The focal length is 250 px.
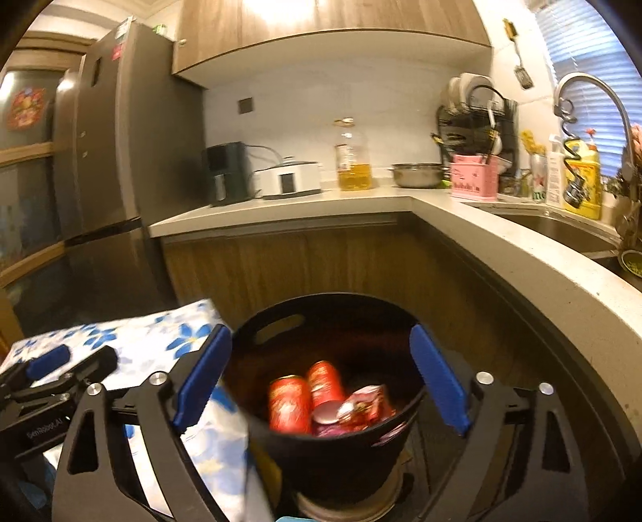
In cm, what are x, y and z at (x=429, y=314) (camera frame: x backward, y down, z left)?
(-66.0, 14.8, -31.6)

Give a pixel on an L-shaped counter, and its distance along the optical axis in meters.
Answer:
[461,224], 0.365 meters

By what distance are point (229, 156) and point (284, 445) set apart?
1191mm

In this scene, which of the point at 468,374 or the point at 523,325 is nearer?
the point at 468,374

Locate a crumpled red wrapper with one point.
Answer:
[367,403]

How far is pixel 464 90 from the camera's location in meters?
0.714

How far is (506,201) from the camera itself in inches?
23.46

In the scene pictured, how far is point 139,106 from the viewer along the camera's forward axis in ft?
2.160

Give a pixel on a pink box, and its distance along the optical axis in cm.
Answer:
(473, 178), 59.5 cm

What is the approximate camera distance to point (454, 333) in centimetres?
46.5

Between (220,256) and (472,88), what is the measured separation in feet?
4.042

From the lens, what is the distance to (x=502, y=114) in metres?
0.689

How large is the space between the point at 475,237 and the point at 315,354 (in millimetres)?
304

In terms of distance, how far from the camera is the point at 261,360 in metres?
0.317

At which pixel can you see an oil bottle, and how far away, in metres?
(353, 160), 1.021 metres

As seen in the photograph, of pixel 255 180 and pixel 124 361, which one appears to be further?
pixel 255 180

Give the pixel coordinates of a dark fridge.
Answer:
[112, 160]

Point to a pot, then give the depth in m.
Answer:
[417, 175], 0.990 m

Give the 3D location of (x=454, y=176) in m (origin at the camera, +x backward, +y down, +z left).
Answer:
(-0.672, -0.274, -0.425)

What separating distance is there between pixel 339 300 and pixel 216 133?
1.346 metres

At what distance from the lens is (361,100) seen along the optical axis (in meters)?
1.106

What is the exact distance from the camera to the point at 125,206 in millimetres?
697
